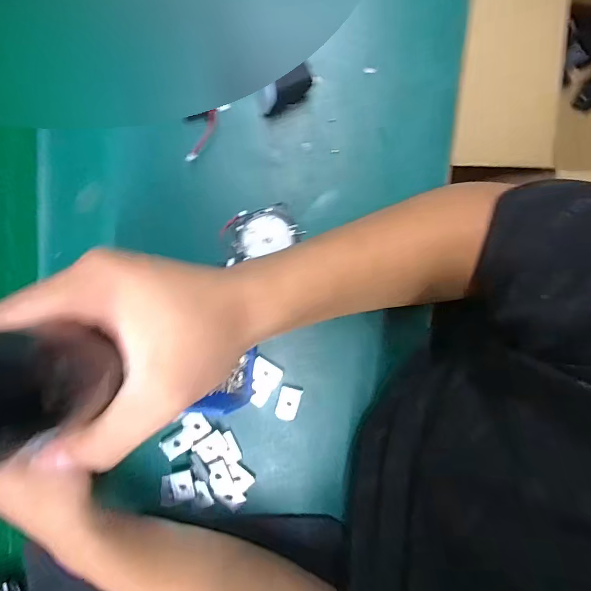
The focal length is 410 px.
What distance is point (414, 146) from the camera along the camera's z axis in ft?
1.140

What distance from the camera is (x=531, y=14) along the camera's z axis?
458 millimetres

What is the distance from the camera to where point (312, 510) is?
408 millimetres

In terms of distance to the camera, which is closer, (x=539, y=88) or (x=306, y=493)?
(x=306, y=493)

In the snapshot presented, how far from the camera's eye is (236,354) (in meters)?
0.203

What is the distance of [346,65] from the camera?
338 mm

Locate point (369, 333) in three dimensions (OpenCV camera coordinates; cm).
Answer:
(6.8, 3.5, 38.2)

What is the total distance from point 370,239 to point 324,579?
1.047 feet

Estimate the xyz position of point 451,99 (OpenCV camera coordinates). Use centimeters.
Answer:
(13.1, -16.4, 33.9)

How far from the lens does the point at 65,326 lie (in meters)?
0.159

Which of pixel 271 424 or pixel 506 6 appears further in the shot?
pixel 506 6

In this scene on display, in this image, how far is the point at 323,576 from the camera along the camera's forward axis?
0.386 meters

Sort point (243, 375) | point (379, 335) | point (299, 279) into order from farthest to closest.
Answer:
point (379, 335), point (243, 375), point (299, 279)

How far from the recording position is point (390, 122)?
0.344 metres

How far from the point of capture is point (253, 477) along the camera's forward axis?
39.8 centimetres

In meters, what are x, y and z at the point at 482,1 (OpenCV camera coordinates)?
(0.228, -0.358, 0.486)

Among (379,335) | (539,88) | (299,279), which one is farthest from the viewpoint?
(539,88)

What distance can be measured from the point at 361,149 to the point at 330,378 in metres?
0.208

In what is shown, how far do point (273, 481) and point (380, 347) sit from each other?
0.164m

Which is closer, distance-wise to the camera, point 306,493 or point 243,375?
point 243,375

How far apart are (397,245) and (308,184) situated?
0.133m

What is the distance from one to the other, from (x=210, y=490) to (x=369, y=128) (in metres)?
0.358

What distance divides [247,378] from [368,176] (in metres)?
0.201
